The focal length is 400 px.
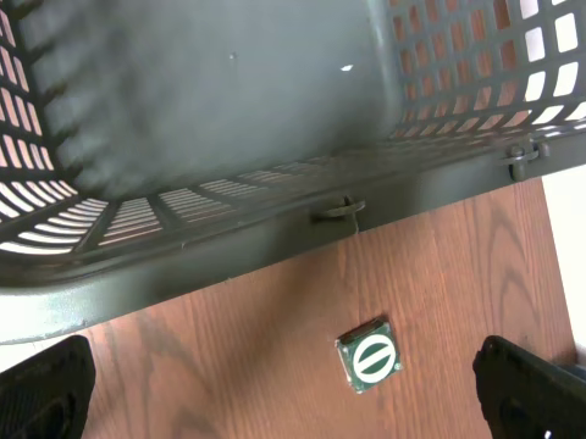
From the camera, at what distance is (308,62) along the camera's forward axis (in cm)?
41.9

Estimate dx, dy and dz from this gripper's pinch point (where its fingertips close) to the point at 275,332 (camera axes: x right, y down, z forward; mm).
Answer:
(-16, 94, 353)

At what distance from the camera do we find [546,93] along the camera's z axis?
1.001ft

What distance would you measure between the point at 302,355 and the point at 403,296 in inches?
5.96

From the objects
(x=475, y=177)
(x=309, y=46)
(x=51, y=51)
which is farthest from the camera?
(x=309, y=46)

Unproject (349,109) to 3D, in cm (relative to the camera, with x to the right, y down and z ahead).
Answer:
(6.2, -12.2, 43.9)

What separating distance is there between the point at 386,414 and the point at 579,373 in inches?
13.41

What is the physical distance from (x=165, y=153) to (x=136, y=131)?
3.2 cm

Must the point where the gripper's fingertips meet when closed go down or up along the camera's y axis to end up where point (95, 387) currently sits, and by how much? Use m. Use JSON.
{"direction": "down", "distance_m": 0.131}

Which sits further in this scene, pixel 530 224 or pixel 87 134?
pixel 530 224

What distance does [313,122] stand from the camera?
0.42m

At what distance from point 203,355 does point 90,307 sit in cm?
31.1

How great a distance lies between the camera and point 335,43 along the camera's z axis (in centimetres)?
42.9

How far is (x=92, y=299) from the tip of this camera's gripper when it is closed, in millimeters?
73

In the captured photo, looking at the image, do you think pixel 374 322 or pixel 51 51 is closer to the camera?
pixel 51 51

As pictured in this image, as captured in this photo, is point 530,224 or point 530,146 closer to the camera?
point 530,146

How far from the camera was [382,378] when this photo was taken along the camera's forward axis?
0.47 meters

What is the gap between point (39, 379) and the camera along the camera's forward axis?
7.8 centimetres

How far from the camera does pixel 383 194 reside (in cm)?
16.8

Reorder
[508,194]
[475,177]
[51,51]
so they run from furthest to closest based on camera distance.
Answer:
[508,194], [51,51], [475,177]

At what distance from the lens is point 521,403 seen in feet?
0.25

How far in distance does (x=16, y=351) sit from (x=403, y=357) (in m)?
0.43

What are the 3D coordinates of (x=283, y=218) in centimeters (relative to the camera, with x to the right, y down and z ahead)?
(-0.4, 0.0, 15.4)

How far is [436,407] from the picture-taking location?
0.54m

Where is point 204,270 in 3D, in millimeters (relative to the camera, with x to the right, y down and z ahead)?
(-32, 18, 144)

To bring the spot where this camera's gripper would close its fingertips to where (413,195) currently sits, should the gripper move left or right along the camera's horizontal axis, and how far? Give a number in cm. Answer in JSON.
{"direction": "right", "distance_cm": 5.6}

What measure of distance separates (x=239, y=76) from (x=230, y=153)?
77 mm
